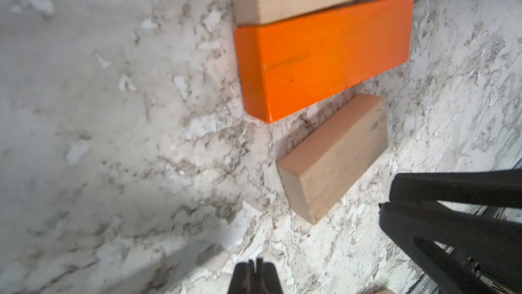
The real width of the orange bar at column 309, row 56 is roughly 29 millimeters.
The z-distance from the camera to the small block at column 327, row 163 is 109 millimeters.
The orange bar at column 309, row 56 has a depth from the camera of 89 millimeters.
